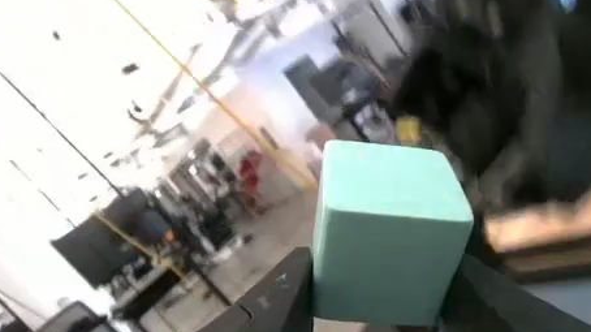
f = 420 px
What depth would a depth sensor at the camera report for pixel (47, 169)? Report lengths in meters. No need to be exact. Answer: 3.5 m.
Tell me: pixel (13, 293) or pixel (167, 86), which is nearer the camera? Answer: Pixel (13, 293).
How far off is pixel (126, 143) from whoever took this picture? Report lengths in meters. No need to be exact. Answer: 3.8 m.
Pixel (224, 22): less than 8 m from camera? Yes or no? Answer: Yes.
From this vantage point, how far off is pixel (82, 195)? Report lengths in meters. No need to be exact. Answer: 3.6 m.
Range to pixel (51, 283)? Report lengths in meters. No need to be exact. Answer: 3.3 m.
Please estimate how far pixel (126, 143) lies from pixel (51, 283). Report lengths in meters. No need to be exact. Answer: 1.2 m.
